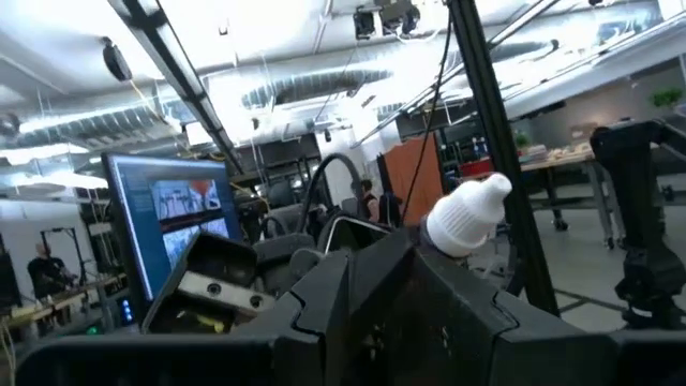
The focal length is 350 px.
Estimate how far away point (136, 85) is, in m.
3.637
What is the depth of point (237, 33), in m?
3.195
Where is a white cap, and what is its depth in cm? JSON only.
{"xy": [465, 214], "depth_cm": 9.6}
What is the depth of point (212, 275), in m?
0.176
